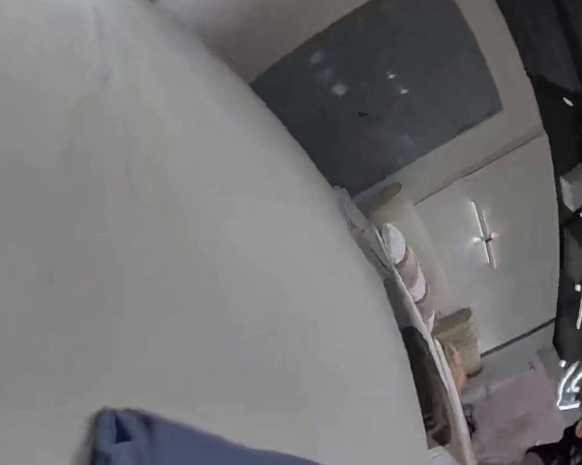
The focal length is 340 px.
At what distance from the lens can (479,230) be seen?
369.6 centimetres

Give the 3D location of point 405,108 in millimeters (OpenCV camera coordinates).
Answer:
(1067, -1149, 2918)

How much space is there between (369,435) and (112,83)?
540mm

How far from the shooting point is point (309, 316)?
0.40m

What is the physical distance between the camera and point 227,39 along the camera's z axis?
2.41 metres

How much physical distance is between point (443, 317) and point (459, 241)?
132.5cm

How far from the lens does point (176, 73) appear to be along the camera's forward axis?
528 millimetres

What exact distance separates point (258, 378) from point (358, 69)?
295.1 centimetres

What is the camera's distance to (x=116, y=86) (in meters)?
0.31

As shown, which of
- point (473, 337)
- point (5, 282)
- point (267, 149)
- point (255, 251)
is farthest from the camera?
point (473, 337)

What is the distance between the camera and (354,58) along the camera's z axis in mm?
2641

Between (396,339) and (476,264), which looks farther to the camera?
(476,264)

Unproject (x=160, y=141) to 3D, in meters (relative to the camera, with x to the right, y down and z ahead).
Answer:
(-0.125, -0.097, 0.319)

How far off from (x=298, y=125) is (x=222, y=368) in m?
2.93

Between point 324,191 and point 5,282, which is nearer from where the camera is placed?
point 5,282

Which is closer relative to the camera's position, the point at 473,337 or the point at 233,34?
the point at 233,34

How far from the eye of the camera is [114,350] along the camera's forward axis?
0.467 ft

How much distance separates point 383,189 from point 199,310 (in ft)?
10.88

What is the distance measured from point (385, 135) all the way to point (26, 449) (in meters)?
3.29

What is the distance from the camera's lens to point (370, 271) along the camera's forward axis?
3.815 feet

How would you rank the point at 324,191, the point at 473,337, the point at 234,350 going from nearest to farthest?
the point at 234,350, the point at 324,191, the point at 473,337

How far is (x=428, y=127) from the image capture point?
9.941 ft

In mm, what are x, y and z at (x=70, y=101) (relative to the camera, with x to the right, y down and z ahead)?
(-170, -121, 228)
